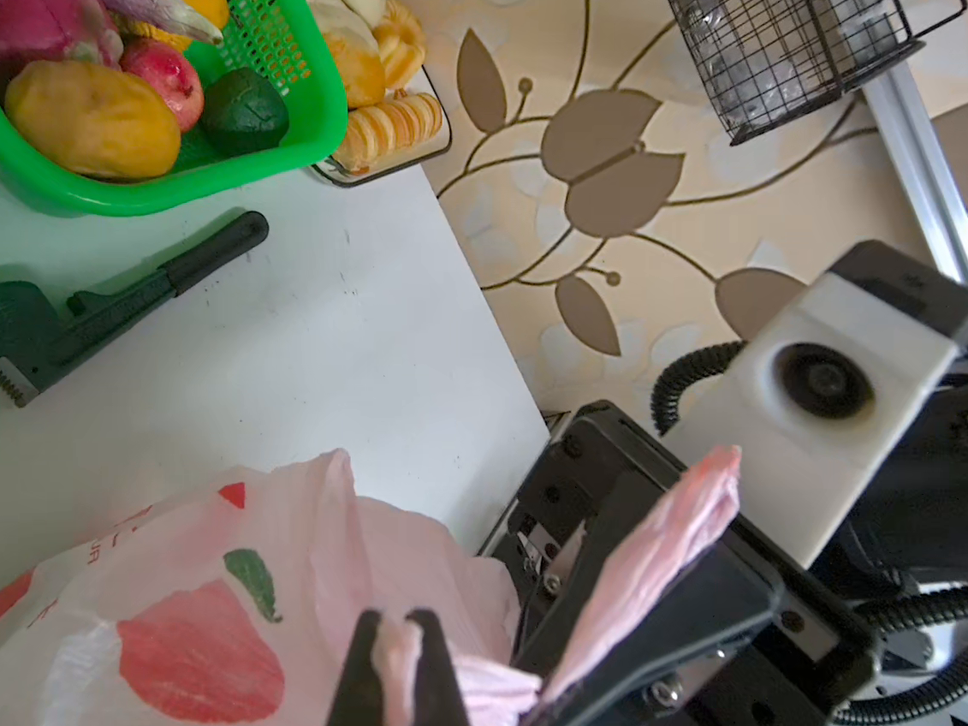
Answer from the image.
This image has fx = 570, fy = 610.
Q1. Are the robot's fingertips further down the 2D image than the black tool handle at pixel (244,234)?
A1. yes

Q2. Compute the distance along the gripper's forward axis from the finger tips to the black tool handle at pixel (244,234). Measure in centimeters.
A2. 38.4

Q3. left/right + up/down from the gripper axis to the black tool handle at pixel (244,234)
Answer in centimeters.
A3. left: 12.1 / down: 6.4

